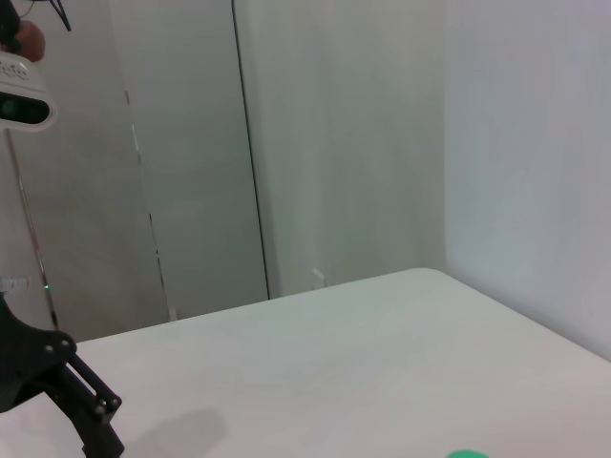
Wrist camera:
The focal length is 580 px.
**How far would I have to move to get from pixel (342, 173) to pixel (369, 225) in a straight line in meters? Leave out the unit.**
0.16

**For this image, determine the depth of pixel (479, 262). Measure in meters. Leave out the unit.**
0.72

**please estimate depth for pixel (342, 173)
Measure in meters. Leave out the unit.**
1.36

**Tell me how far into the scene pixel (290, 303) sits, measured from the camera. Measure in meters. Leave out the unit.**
0.73

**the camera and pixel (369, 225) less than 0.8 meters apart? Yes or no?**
no

